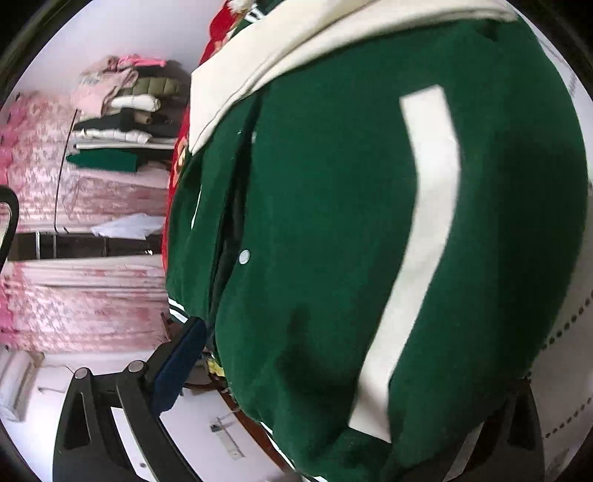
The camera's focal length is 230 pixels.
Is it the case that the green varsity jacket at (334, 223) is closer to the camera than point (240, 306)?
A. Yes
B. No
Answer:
A
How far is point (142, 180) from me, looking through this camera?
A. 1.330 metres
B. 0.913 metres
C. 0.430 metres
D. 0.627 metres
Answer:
A
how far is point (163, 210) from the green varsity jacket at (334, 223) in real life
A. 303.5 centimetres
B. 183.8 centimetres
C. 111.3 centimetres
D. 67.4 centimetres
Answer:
B
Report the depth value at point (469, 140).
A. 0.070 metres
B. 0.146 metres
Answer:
A
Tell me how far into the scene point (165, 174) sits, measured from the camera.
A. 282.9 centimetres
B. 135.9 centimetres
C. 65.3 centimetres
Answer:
B
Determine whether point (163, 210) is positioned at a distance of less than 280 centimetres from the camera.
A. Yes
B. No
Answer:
A
